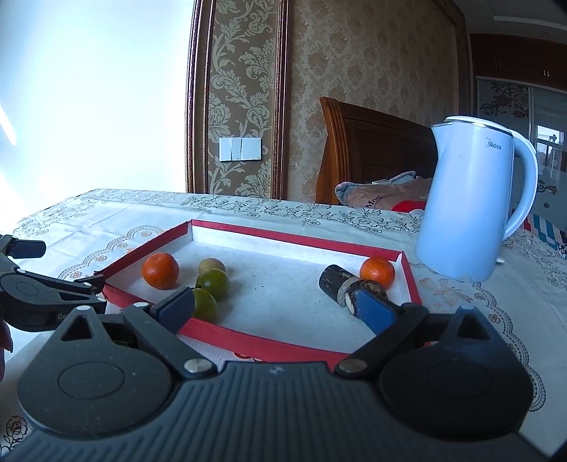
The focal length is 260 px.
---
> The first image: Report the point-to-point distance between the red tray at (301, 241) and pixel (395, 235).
The distance is about 21.9 centimetres.
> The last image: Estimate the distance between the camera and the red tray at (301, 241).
The depth is 36.0 centimetres.
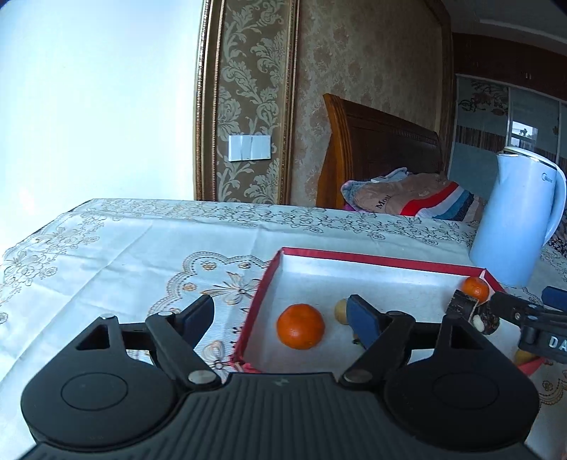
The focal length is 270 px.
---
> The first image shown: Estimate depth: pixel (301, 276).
About 32.4 centimetres from the camera.
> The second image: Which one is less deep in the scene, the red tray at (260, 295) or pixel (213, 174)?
Going with the red tray at (260, 295).
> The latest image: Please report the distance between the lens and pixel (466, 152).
Depth: 278.5 centimetres.
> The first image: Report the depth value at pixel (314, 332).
I'd say 23.2 centimetres.
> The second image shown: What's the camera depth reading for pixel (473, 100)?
Approximately 246.0 centimetres.
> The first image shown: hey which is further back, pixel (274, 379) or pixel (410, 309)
Pixel (410, 309) lies farther out.
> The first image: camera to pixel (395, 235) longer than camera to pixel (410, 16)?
Nope
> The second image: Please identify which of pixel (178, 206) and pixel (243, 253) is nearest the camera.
Pixel (243, 253), by the look of it.
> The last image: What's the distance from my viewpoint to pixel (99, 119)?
Approximately 59.7 centimetres.
